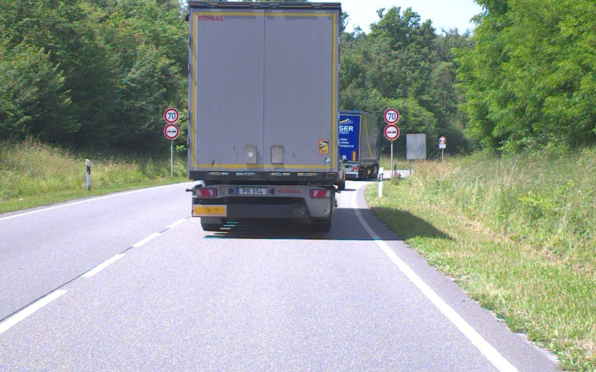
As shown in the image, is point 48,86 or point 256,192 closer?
point 256,192

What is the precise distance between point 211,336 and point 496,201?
22848 mm

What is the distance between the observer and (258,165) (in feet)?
86.9

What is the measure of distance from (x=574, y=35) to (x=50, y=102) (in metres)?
33.2

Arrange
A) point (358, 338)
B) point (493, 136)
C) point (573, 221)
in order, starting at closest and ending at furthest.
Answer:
point (358, 338), point (573, 221), point (493, 136)

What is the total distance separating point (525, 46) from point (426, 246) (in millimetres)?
24434

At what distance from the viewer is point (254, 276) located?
758 inches

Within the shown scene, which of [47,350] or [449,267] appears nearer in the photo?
[47,350]

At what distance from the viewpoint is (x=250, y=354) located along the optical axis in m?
11.9

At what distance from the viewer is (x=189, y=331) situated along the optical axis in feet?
44.0

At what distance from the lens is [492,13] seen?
6352 centimetres

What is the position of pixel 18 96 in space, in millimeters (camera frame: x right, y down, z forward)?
(-11998, -3805, 69297)

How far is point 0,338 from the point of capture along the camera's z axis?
41.8 ft

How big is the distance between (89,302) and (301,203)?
12.2m

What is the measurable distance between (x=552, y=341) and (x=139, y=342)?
3251 millimetres

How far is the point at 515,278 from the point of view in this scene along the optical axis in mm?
18711

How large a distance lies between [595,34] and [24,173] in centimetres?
1916

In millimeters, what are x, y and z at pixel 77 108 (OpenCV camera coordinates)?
(-10890, -3790, 79869)

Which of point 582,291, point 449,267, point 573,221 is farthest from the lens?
point 573,221

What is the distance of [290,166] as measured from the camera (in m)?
26.5

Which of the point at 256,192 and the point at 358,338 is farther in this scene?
the point at 256,192

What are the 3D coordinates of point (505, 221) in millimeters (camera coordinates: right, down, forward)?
(4094, 693, 31906)

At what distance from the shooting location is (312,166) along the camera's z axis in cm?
2647
